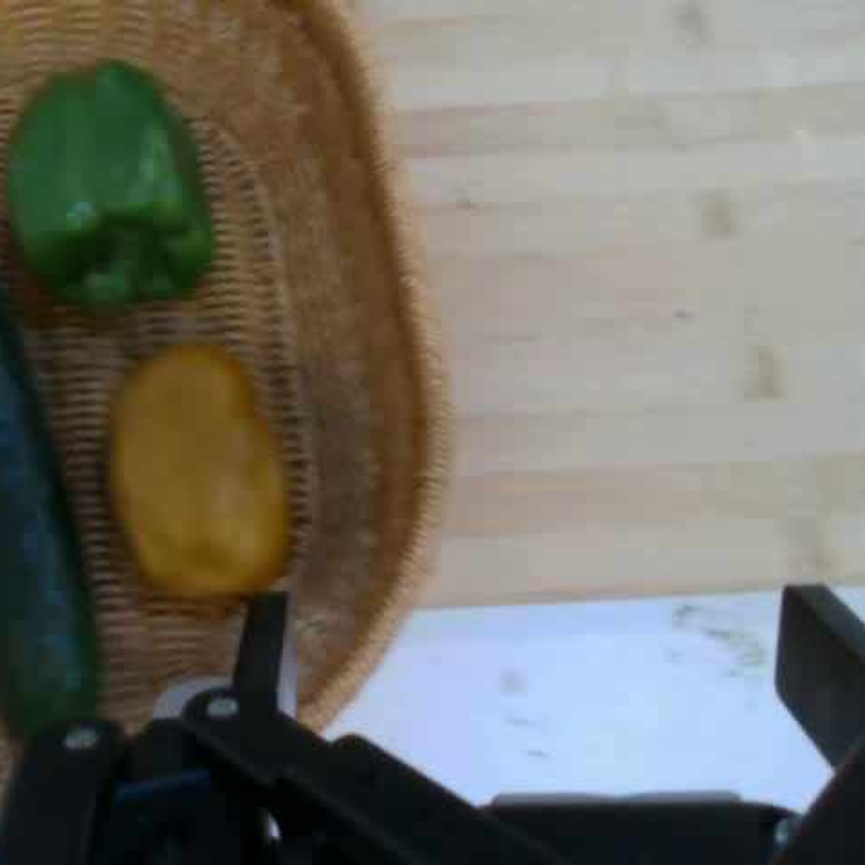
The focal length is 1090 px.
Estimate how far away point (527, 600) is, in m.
0.40
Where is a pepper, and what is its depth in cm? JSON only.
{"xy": [112, 220], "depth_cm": 37.7}
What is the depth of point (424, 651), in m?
0.39
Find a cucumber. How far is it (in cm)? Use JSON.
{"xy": [8, 487], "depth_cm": 36.2}
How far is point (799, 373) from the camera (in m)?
0.42
